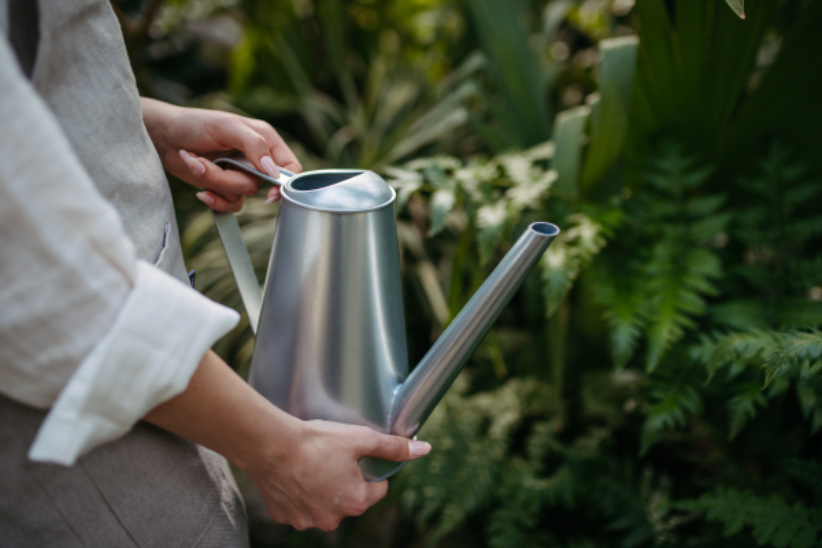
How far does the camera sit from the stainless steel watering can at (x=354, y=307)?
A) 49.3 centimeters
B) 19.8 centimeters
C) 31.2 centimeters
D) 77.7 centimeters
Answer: A
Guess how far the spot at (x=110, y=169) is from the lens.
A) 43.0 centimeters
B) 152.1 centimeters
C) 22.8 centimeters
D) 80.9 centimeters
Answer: A
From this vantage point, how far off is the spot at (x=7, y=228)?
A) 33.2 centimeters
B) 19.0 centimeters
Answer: A
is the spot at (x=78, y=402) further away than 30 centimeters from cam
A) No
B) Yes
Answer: B
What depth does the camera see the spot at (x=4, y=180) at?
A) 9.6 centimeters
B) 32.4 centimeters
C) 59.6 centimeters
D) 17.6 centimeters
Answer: B
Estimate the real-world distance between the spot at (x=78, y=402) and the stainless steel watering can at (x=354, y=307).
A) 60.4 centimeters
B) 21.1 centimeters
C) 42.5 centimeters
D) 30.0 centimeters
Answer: B
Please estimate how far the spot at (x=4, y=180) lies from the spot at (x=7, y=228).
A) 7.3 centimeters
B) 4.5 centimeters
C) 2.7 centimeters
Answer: C
